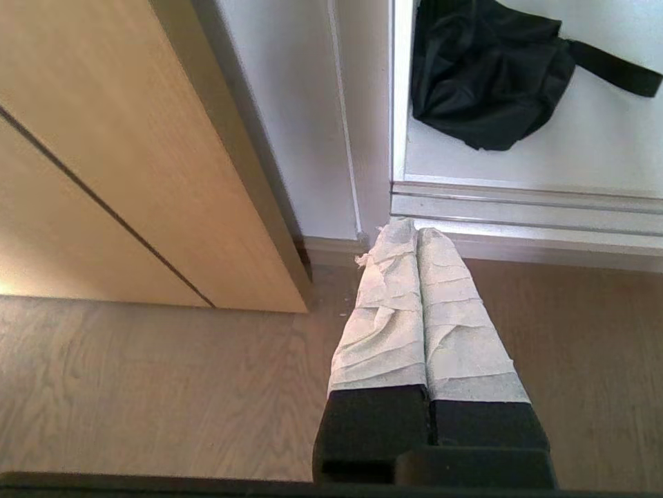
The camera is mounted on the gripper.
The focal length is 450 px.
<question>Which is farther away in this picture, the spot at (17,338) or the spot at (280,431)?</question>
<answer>spot at (17,338)</answer>
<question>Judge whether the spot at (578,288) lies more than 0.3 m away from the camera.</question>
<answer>yep</answer>
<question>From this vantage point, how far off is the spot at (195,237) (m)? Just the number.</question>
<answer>0.510</answer>
